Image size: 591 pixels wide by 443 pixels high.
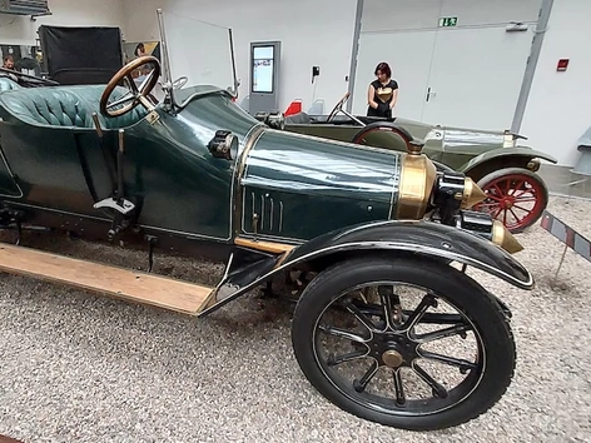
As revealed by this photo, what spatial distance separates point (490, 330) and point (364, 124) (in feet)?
9.67

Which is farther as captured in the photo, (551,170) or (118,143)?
(551,170)

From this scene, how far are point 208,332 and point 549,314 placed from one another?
1.90 m

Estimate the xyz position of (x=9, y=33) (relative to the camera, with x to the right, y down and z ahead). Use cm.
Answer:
(-515, -342, 635)

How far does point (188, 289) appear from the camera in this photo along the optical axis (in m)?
1.69

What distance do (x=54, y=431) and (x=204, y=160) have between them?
123 cm

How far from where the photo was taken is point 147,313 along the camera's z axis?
2.10m

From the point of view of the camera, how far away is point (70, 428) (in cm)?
140

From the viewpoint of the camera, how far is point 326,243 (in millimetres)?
1531

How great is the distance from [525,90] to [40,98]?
21.2ft

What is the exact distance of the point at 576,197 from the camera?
4.94 meters

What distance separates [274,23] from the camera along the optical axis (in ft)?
25.0

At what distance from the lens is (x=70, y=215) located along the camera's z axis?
208 cm

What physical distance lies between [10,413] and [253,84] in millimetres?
7412

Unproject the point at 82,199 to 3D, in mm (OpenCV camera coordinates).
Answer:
(-1147, -118, 1969)

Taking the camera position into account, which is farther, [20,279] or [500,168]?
[500,168]

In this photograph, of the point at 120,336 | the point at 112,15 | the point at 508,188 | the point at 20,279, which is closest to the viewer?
the point at 120,336

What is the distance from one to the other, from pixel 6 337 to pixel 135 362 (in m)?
0.73

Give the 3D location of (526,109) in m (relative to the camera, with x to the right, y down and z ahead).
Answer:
(3.23, -1.62, 6.59)

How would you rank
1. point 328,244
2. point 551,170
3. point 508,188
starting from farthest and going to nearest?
point 551,170
point 508,188
point 328,244

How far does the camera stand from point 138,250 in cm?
276

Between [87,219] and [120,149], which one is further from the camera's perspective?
[87,219]

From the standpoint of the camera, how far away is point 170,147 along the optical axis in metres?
1.72
